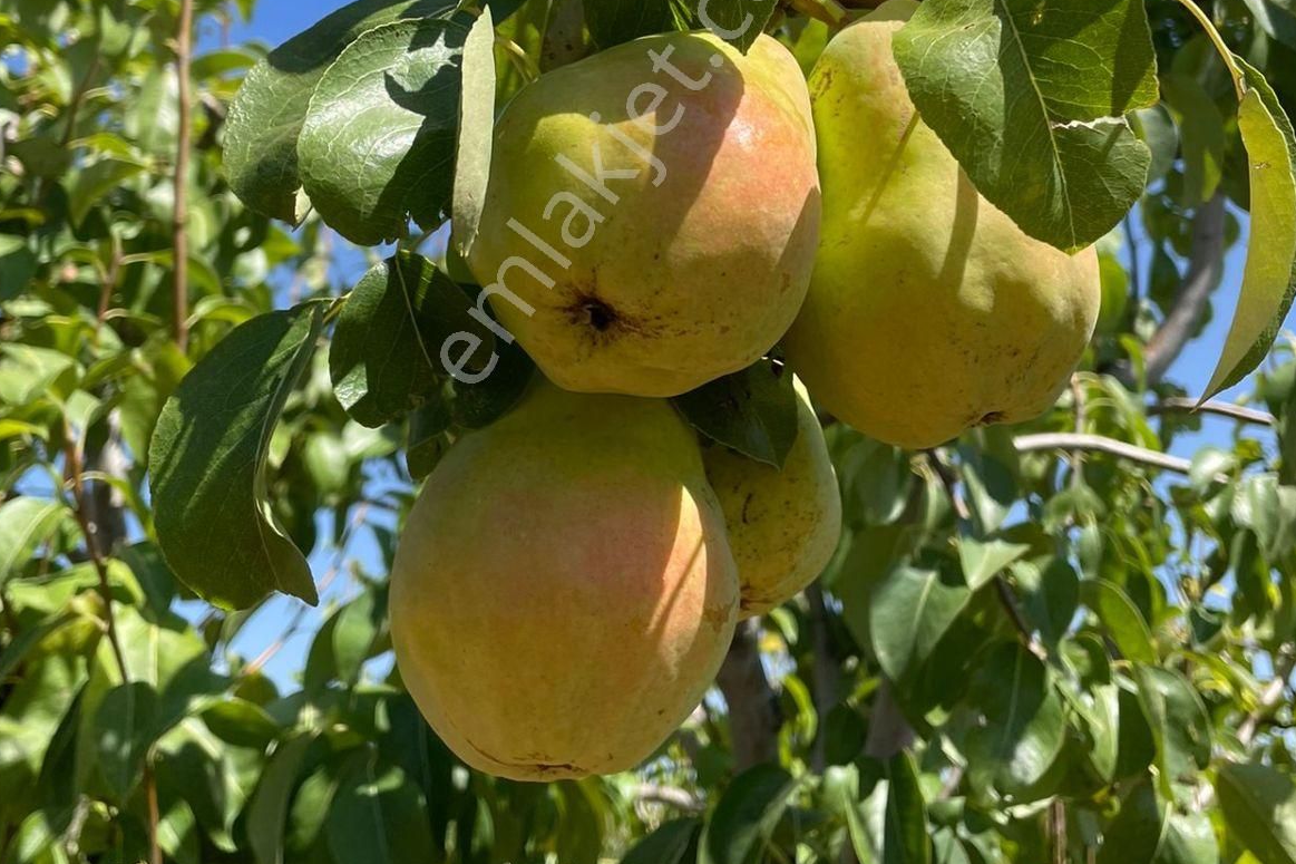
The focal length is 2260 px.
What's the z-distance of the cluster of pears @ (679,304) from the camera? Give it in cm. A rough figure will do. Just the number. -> 44
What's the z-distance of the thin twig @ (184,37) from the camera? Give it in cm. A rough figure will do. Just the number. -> 110
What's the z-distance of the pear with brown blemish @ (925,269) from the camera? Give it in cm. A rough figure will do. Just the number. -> 47
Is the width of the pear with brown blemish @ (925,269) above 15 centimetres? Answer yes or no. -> no
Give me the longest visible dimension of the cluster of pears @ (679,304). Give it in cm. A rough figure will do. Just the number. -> 18
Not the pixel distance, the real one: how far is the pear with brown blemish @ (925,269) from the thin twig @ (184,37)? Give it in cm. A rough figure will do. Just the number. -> 69
